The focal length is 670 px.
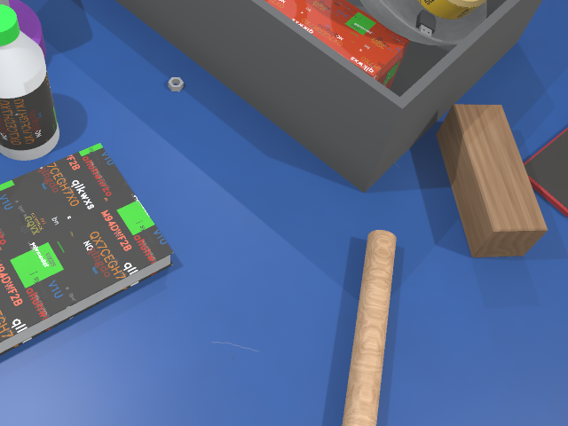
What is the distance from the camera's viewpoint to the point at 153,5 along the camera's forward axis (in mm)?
661

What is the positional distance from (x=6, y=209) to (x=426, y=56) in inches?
17.90

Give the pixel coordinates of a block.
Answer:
[489,182]

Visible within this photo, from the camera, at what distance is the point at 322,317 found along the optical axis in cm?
54.9

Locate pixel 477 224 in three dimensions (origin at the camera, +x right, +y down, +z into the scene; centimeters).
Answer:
(16.9, 1.0, 58.7)

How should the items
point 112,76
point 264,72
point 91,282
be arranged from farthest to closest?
point 112,76, point 264,72, point 91,282

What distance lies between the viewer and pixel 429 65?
28.30 inches

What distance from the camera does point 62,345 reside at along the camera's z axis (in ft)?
1.654

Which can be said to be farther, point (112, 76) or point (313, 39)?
point (112, 76)

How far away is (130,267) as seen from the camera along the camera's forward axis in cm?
52.2

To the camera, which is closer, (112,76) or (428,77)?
(428,77)

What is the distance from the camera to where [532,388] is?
1.786 ft

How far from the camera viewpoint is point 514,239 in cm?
57.7

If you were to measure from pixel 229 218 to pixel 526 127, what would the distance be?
333 mm

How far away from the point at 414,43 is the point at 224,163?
272 millimetres

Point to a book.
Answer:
(31,257)

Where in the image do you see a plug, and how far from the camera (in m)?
(426, 22), 0.626 m

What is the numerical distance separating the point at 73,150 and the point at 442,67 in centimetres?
32.9

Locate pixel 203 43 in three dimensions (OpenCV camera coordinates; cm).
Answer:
(-7.8, -16.4, 64.4)

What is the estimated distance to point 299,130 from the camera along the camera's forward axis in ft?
2.059

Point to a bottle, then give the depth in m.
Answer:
[12, 85], 0.505 m
